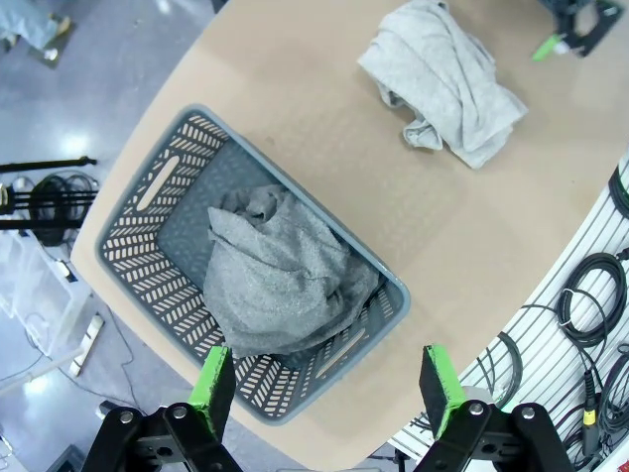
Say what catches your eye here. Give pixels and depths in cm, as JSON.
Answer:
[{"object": "crumpled grey garment", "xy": [280, 276], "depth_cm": 38.5}]

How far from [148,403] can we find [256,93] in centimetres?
170.8

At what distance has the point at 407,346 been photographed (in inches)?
18.18

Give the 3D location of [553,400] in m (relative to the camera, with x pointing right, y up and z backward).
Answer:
(0.497, -0.343, -0.575)

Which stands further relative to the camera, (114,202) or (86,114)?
(86,114)

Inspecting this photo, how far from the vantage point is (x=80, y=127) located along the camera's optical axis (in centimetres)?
144.7

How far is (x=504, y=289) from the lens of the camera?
434 millimetres

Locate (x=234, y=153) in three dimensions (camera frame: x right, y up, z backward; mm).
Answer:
(-105, 109, -458)

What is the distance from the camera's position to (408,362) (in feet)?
1.522

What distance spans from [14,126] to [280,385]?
87.91 inches

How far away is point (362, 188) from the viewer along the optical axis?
44.6 cm

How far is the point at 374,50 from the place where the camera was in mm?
365

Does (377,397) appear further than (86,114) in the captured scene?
No

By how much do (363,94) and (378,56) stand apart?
7.1 centimetres

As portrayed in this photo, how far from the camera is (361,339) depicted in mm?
364

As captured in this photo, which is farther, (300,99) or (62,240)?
(62,240)

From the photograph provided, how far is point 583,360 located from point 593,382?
59 mm

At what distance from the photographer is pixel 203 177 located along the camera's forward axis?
46.8cm
